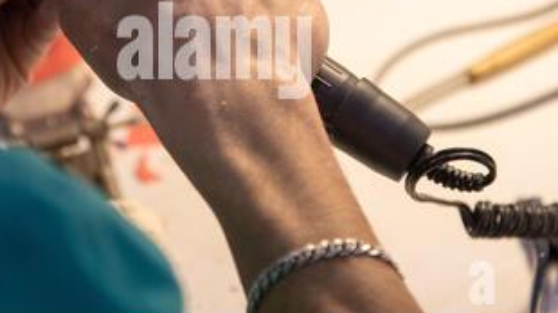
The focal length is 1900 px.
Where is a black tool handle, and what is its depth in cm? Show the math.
Pixel: (368, 121)
Edges: (317, 74), (413, 162)
Size in the image = √((413 - 317)² + (162 - 74)²) = 130 px
Real size ≈ 6.4 cm
Distance from the camera = focal length · real size / size in the image = 1900 · 6.4 / 130 = 93.5 cm
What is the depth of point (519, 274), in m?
1.068
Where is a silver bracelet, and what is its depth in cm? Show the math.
Pixel: (306, 261)
Edges: (249, 292), (371, 245)
Size in the image = √((371 - 249)² + (292 - 245)²) = 131 px
Real size ≈ 5.9 cm
Distance from the camera = focal length · real size / size in the image = 1900 · 5.9 / 131 = 85.6 cm
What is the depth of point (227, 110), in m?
0.907
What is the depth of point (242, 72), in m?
0.919
